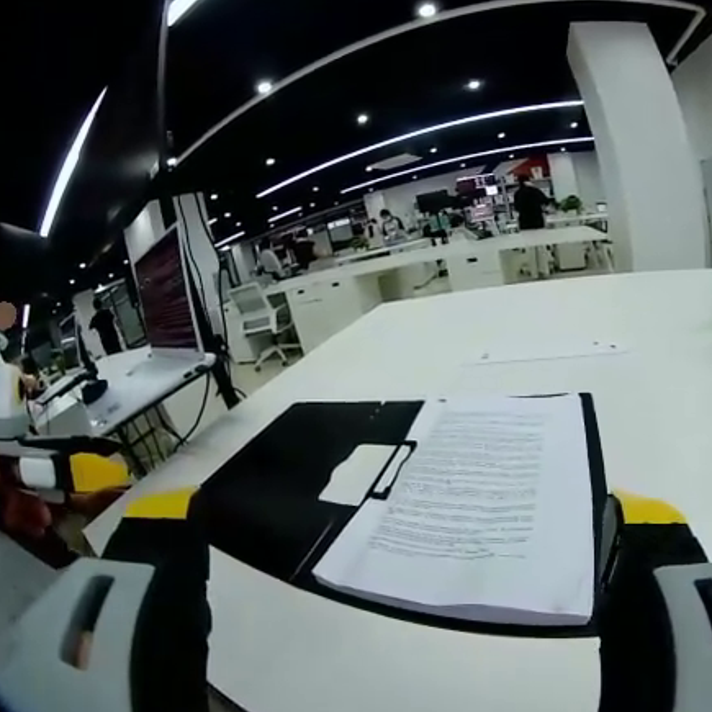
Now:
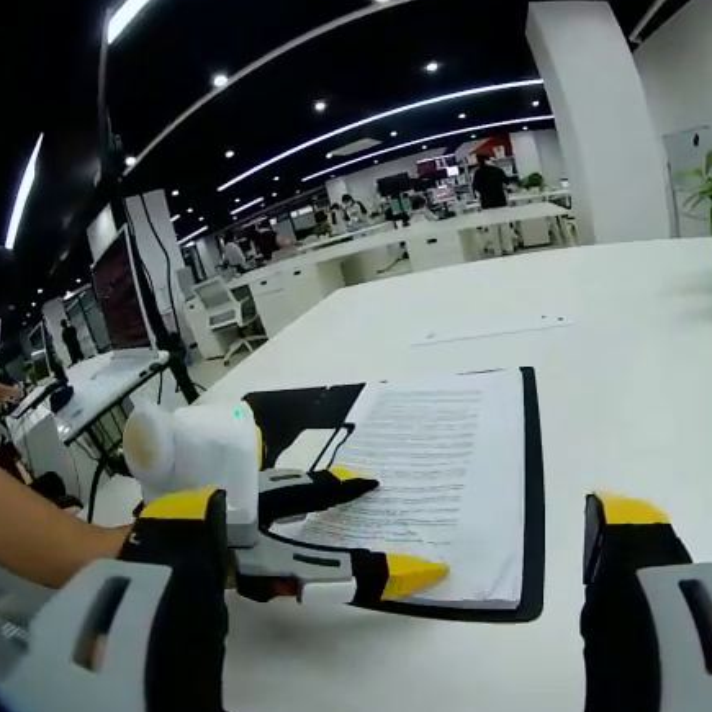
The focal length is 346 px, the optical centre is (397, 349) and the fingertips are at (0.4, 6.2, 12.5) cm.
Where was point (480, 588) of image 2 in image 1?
[557, 604]
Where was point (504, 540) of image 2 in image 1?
[577, 560]
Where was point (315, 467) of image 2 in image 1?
[377, 483]
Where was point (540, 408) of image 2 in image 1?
[600, 433]
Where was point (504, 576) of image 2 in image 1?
[579, 593]
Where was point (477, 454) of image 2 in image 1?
[544, 475]
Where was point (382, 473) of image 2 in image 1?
[449, 491]
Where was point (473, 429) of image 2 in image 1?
[539, 452]
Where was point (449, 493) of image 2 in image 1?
[520, 513]
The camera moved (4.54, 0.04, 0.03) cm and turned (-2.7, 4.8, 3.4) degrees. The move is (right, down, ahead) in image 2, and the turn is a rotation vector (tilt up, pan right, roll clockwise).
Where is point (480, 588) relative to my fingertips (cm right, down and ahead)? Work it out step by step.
Same point in image 1: (557, 604)
Lens distortion: too large to triangulate
Estimated depth ≈ 17.7 cm
Right of the camera ≈ 5.2 cm
Down from the camera ≈ 15.2 cm
Offset = (right, down, depth) − fingertips = (5.2, 15.2, 17.7) − (0.4, 6.2, 12.5) = (4.8, 9.0, 5.2) cm
Is that point where the fingertips would close? no
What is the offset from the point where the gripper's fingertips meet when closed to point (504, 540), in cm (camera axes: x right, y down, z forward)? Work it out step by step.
Same point in image 1: (577, 560)
Lens distortion: too large to triangulate
Estimated depth ≈ 20.7 cm
Right of the camera ≈ 7.5 cm
Down from the camera ≈ 13.4 cm
Offset = (right, down, depth) − fingertips = (7.5, 13.4, 20.7) − (0.4, 6.2, 12.5) = (7.1, 7.2, 8.2) cm
Is that point where the fingertips would close? no
